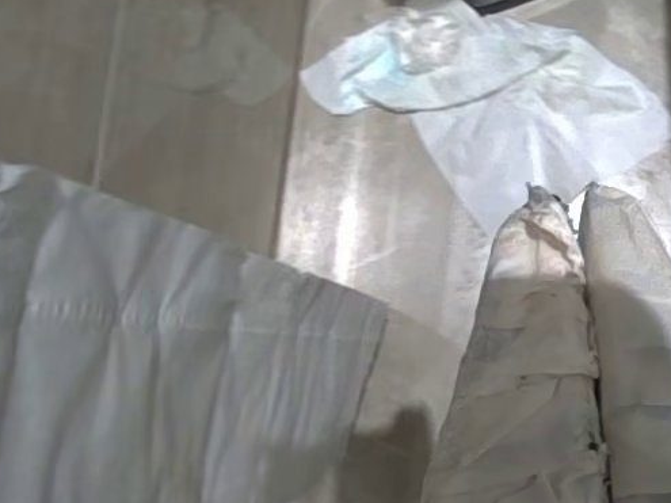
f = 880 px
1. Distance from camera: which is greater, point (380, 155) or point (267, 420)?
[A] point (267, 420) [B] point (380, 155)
[B] point (380, 155)
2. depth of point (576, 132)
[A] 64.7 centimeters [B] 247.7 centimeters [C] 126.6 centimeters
[A] 64.7 centimeters
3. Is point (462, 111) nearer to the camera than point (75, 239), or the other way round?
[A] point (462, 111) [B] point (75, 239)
[B] point (75, 239)
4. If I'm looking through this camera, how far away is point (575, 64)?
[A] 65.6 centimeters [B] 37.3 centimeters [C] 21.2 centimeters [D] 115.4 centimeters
[A] 65.6 centimeters
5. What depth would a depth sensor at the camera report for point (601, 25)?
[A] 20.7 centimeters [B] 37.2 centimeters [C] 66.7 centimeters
[C] 66.7 centimeters
